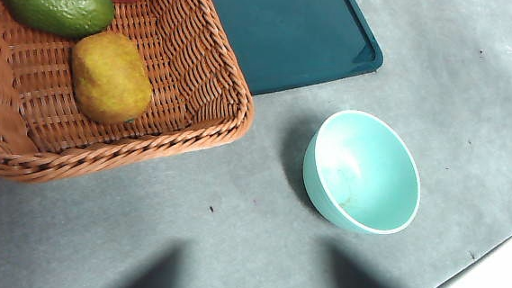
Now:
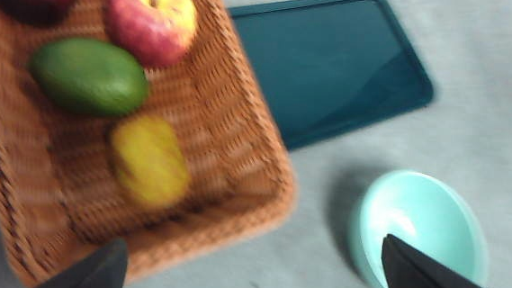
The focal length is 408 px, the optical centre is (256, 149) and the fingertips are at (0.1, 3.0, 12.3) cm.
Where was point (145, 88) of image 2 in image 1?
[111, 9]
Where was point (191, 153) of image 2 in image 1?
[154, 85]
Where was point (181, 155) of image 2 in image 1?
[144, 72]
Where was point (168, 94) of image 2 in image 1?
[133, 29]
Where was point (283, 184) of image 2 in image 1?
[241, 104]
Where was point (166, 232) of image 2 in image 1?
[125, 141]
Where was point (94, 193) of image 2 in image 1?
[55, 108]
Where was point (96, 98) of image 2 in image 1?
[62, 10]
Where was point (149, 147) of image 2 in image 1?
[112, 57]
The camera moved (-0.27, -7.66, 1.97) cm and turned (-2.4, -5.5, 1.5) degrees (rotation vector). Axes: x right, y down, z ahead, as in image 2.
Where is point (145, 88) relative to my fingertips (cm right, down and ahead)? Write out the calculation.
In image 1: (111, 9)
Lens distortion: small
Corrected for the turn = (111, 9) rotated by (2.4, 5.5, -1.5) degrees = (148, -3)
Shift in y = -3 - 88 = -91 px
Pixels from centre = -3 - 149 = -152 px
Depth = (focal length · move down - pixels from centre · move ahead) / shift = (408 · (-7.66) - (-152) · 1.97) / (-91) = (-3125.28 - (-299.44)) / (-91) = -2825.84 / (-91) = 31.1 cm
Right of the camera = (x - centre x) · depth / focal length = (145 - 256) · 31.1 / 408 = -8.5 cm
Down from the camera = (y - centre y) · depth / focal length = (88 - 149) · 31.1 / 408 = -4.6 cm
Offset = (right, down, depth) - fingertips = (-8.5, -4.6, 31.1) - (0.1, 3.0, 12.3) = (-8.6, -7.6, 18.8) cm
If I closed now, would that point be between the fingertips? no
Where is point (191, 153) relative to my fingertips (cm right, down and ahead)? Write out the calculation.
In image 1: (154, 85)
Lens distortion: small
Corrected for the turn = (154, 85) rotated by (2.4, 5.5, -1.5) degrees = (192, 71)
Shift in y = 71 - 153 = -82 px
Pixels from centre = 71 - 149 = -78 px
Depth = (focal length · move down - pixels from centre · move ahead) / shift = (408 · (-7.66) - (-78) · 1.97) / (-82) = (-3125.28 - (-153.66)) / (-82) = -2971.62 / (-82) = 36.2 cm
Right of the camera = (x - centre x) · depth / focal length = (191 - 256) · 36.2 / 408 = -5.8 cm
Down from the camera = (y - centre y) · depth / focal length = (153 - 149) · 36.2 / 408 = 0.4 cm
Offset = (right, down, depth) - fingertips = (-5.8, 0.4, 36.2) - (0.1, 3.0, 12.3) = (-5.9, -2.6, 23.9) cm
If I closed now, would that point be between the fingertips? no
